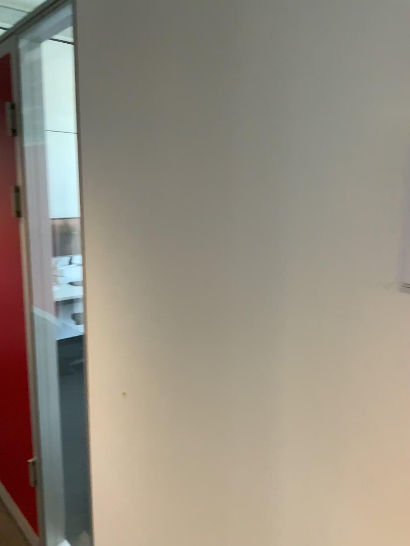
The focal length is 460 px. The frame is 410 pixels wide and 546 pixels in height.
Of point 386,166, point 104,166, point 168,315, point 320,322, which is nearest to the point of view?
point 386,166

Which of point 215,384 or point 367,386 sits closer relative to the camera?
point 367,386

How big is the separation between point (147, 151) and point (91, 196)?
0.30m

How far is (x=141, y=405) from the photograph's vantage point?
48.0 inches

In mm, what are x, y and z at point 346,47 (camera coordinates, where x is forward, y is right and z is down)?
(666, 207, -322)

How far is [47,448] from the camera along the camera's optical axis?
189 cm

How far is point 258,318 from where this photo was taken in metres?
0.85

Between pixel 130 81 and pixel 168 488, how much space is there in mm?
1022

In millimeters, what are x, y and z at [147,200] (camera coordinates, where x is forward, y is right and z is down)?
(1091, -136, -159)

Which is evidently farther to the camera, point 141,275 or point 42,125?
point 42,125

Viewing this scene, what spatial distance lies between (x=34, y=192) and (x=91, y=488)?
3.60ft

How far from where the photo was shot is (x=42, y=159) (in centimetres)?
174

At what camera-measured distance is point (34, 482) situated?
6.66 feet

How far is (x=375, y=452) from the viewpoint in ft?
2.25

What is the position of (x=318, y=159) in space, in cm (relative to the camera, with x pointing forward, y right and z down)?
(72, 18, -17)

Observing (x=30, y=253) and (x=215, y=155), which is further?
(x=30, y=253)

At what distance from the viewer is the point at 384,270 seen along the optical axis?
25.3 inches

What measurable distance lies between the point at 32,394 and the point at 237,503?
1.28 meters

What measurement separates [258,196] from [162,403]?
60 cm

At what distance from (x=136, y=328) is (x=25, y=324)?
0.93 metres

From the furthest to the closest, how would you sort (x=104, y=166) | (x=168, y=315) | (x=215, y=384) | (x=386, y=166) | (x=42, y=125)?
(x=42, y=125), (x=104, y=166), (x=168, y=315), (x=215, y=384), (x=386, y=166)

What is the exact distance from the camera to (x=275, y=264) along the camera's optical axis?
2.64ft

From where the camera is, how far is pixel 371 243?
2.15 ft
